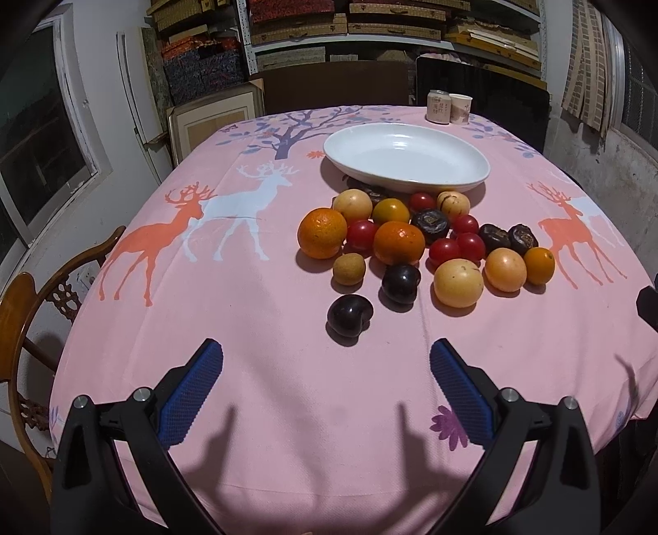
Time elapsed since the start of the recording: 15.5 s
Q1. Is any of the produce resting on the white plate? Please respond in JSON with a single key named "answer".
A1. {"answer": "no"}

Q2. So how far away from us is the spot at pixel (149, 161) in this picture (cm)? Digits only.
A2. 116.3

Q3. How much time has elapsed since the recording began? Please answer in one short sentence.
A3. The elapsed time is 15.5 seconds.

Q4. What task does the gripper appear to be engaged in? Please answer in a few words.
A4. Likely placing produce on a plate.

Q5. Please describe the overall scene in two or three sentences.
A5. A round table covered with a pink cloth decorated with deer and trees holds a white plate and a cluster of fruit and vegetables in orange, red, tan and dark tones. Two gripper arms with blue pads extend into the foreground. A wooden chair stands to the left, and shelves holding boxes and cases are visible in the background.

